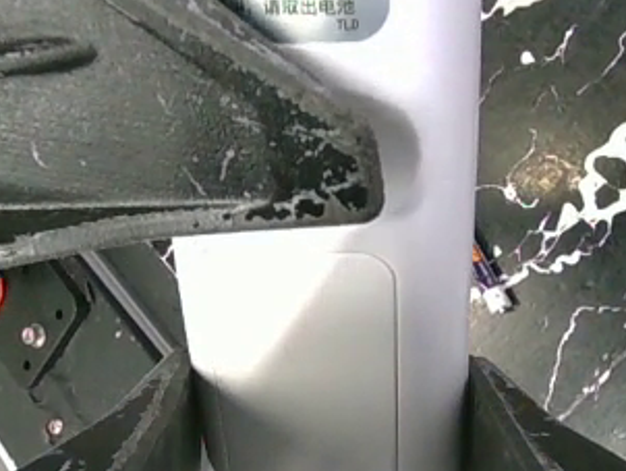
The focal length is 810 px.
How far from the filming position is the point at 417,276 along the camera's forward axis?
0.109 m

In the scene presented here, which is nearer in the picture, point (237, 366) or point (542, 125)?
point (237, 366)

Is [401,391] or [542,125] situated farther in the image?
[542,125]

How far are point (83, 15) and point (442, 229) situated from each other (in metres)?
0.051

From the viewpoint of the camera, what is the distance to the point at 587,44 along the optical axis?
0.333 m

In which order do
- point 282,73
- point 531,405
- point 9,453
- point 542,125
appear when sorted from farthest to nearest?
point 9,453
point 542,125
point 531,405
point 282,73

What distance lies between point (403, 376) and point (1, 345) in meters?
0.433

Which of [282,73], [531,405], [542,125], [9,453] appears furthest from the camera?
[9,453]

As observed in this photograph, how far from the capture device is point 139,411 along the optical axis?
11.1 cm

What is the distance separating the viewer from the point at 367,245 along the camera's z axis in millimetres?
107

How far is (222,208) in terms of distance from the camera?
0.097m

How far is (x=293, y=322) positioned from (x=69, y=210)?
0.034 m

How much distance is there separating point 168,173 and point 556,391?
10.55 inches

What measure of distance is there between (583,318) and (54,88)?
0.273 m

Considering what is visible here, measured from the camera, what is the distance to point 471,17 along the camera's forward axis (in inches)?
3.84

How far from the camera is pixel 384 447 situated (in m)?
0.122

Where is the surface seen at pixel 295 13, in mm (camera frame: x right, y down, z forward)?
(-2, -25, 92)

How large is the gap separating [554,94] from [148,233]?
0.900 ft

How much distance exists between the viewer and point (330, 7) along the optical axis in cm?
9.2

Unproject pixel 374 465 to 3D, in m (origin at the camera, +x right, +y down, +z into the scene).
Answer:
(0.009, 0.035, 0.123)

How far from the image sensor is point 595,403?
1.045ft

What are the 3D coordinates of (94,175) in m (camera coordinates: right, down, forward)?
(-0.026, -0.007, 0.100)

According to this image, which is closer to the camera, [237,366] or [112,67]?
[112,67]
